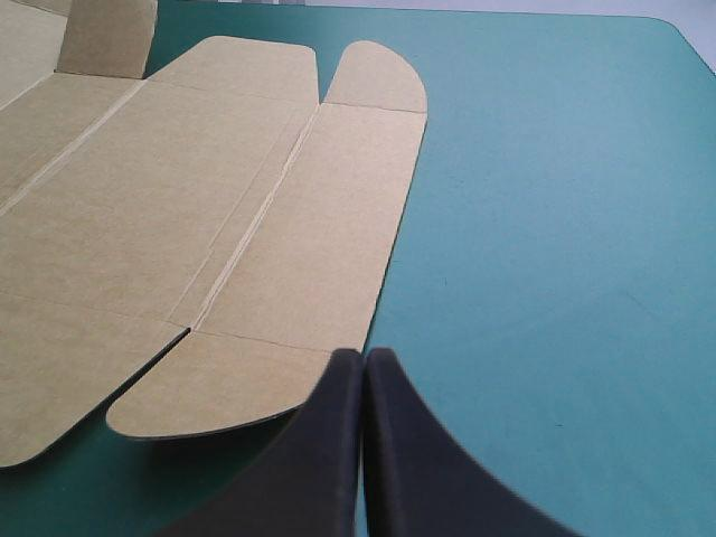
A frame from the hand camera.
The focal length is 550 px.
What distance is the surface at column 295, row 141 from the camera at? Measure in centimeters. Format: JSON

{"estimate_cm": 46.0}

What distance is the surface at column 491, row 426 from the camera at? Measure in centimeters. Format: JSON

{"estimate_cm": 27.8}

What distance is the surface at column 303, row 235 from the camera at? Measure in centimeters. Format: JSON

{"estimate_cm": 37.3}

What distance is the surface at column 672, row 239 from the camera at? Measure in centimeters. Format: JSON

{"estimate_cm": 38.0}

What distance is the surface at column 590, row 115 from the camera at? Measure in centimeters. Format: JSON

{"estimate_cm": 50.4}

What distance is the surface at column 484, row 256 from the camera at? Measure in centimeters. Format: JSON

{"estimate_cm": 37.1}

